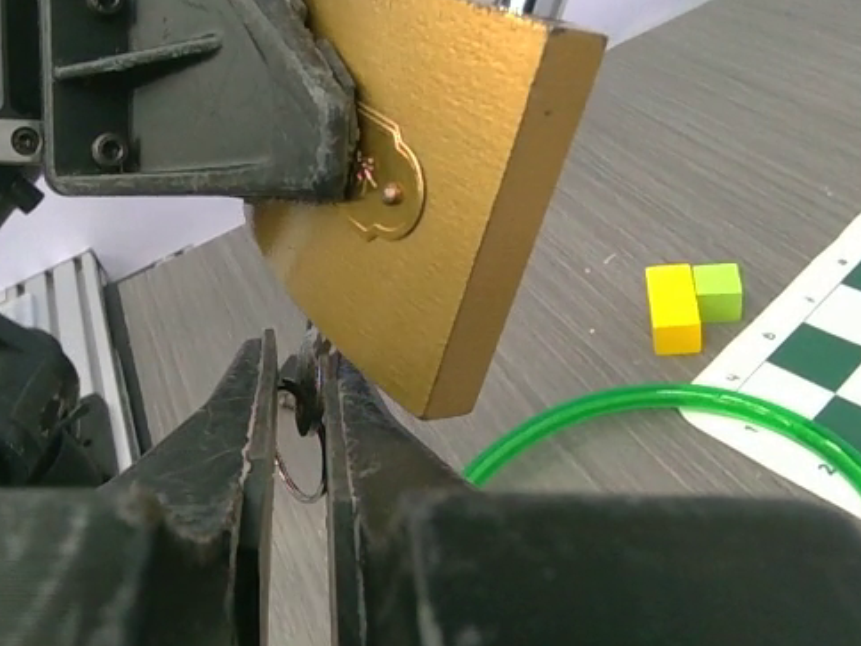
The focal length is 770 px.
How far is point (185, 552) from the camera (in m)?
0.049
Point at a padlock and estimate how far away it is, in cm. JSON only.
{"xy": [401, 260], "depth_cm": 10.2}
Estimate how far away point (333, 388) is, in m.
0.119
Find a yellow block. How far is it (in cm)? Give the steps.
Position in the image: (667, 278)
Edge pixels: (669, 266), (679, 353)
Size in the image = √((679 - 669)² + (353 - 266)²) = 88 px
Actual size ≈ 5.2 cm
Distance = focal length × actual size / size in the image = 770 × 5.2 / 88 = 45.5 cm
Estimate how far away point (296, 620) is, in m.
0.398
